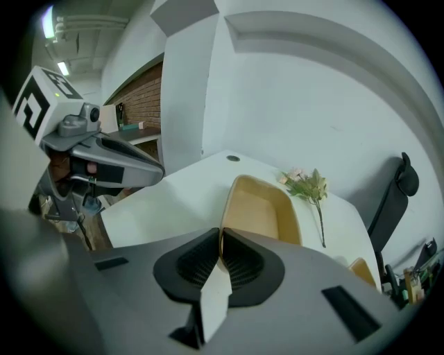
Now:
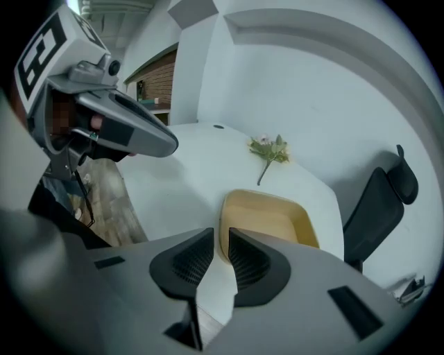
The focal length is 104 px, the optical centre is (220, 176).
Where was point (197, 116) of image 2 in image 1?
[202, 145]
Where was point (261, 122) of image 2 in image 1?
[279, 146]
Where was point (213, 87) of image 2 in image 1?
[217, 107]
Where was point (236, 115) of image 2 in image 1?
[246, 139]
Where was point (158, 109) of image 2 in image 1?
[144, 136]
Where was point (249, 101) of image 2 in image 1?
[262, 122]
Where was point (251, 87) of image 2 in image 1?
[263, 105]
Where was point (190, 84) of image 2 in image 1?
[187, 106]
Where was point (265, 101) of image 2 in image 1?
[282, 122]
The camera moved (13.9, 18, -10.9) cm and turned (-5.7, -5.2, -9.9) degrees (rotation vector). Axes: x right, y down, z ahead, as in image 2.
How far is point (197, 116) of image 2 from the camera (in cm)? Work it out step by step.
In image 1: (202, 145)
Lens distortion: too large to triangulate
Depth: about 62.7 cm
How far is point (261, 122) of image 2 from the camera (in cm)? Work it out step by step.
In image 1: (279, 146)
Lens distortion: too large to triangulate
Depth: about 56.5 cm
